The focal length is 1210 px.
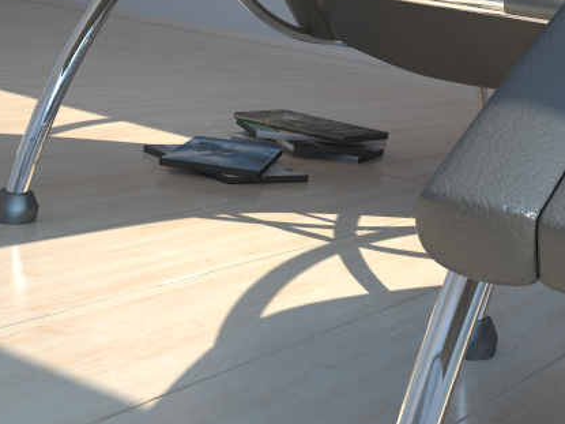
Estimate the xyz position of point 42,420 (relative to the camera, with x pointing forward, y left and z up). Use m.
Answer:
(1.15, 0.22, -0.19)

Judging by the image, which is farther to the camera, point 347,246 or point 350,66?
point 350,66

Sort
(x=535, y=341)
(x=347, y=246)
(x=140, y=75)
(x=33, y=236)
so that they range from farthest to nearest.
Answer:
(x=140, y=75) > (x=347, y=246) > (x=33, y=236) > (x=535, y=341)

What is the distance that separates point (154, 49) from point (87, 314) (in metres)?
3.28

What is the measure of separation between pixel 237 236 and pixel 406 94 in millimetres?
2378

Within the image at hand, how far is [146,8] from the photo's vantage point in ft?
19.3

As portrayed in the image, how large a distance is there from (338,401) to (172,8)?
4.71 metres

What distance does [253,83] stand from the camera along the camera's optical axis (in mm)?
3961

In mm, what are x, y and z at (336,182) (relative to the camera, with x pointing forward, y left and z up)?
(2456, -111, 61)

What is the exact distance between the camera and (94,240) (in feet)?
5.91

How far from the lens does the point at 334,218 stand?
2.12 metres

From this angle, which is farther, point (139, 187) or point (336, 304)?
point (139, 187)

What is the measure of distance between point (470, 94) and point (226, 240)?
9.00ft

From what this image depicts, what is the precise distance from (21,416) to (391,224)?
3.50 ft

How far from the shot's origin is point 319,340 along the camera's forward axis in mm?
1458

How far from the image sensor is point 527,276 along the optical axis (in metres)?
0.60

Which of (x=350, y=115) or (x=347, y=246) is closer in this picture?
(x=347, y=246)

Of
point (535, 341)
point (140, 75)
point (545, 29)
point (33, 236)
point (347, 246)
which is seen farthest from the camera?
point (140, 75)

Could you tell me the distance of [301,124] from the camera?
2.77m

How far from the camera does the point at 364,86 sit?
169 inches

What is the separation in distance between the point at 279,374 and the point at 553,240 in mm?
780

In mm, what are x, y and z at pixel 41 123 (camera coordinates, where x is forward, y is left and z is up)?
(1869, 357, 134)

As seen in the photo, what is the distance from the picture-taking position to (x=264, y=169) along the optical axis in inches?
94.5
